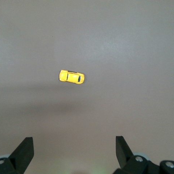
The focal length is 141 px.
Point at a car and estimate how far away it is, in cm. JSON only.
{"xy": [72, 77], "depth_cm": 57.2}
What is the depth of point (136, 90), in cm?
62.0
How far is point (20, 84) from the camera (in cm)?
62.7
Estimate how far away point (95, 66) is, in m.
0.608
